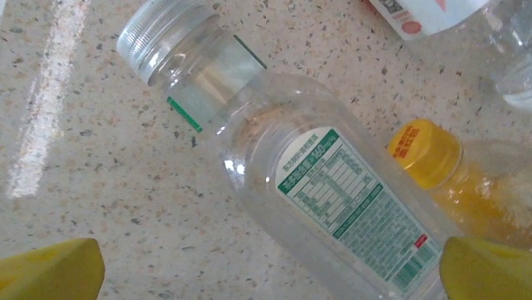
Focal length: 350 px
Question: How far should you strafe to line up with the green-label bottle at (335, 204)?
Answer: 24 millimeters right

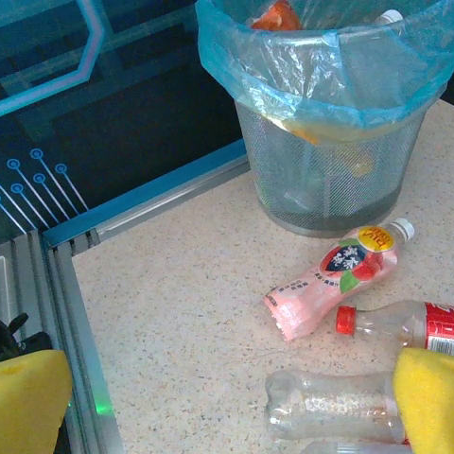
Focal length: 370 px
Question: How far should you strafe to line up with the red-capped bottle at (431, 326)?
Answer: 195 millimeters right

